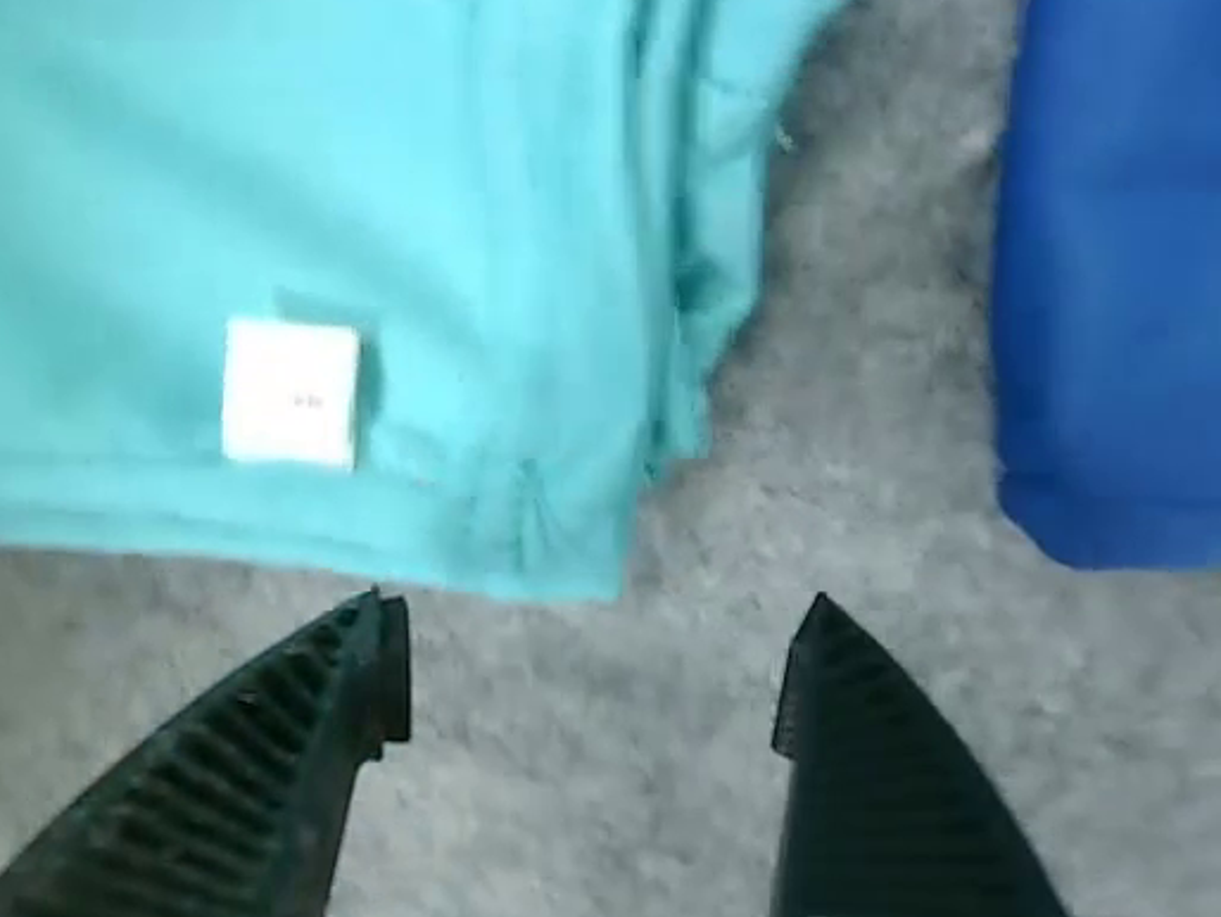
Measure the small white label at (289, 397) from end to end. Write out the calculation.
Physical size ≈ 1.9 cm
Endpoints: (285, 463), (294, 323)
Apparent size = √((294 − 285)² + (463 − 323)²) = 140 px
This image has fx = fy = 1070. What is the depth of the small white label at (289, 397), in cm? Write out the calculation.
Depth = focal length × physical size / apparent size = 1070 × 1.9 / 140 = 14.5 cm
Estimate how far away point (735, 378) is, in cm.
14.8
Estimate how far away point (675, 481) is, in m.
0.155
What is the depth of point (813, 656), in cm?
11.3
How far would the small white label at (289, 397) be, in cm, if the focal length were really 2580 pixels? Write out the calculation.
Depth = focal length × physical size / apparent size = 2580 × 1.9 / 140 = 35.0 cm
